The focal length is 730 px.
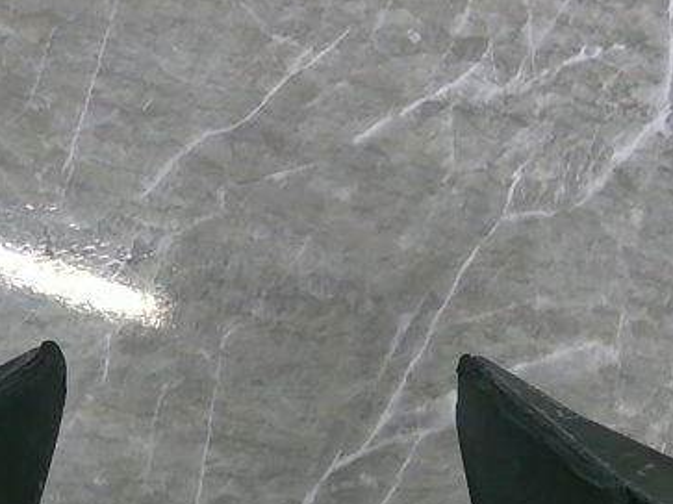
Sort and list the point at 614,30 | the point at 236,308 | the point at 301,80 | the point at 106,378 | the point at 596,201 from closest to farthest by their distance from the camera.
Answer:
the point at 106,378
the point at 236,308
the point at 301,80
the point at 596,201
the point at 614,30

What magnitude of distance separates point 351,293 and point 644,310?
15.7 centimetres

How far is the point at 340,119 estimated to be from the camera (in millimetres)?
348

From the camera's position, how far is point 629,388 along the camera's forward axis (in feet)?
1.20

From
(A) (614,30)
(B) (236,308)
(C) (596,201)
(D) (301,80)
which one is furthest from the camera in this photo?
(A) (614,30)

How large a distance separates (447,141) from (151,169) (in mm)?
144

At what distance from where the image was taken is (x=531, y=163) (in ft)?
1.23

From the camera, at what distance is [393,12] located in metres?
0.37

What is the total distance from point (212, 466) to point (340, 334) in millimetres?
80

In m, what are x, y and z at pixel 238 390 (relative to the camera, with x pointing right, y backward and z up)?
(-0.043, -0.310, -0.060)

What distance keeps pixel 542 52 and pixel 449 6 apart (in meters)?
0.06

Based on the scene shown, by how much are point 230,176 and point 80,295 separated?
0.277 feet

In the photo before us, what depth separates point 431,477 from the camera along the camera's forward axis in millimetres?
328

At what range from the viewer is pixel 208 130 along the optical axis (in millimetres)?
328

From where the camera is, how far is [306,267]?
0.33 meters

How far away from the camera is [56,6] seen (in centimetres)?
31.8

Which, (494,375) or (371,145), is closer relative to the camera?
(494,375)

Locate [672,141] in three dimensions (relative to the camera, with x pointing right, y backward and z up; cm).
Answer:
(18.0, -40.4, 5.9)

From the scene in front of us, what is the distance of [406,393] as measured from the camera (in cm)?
33.2

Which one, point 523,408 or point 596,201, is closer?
point 523,408

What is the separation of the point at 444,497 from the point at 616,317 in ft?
0.42

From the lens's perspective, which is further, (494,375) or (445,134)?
(445,134)

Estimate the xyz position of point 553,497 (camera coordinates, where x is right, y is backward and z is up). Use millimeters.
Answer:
(29, -96, -32)
